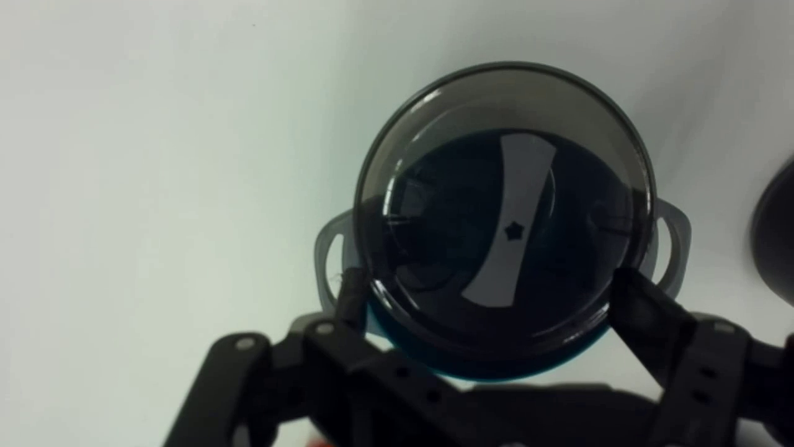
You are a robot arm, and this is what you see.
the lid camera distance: 15.6 cm
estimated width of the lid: 11.0 cm
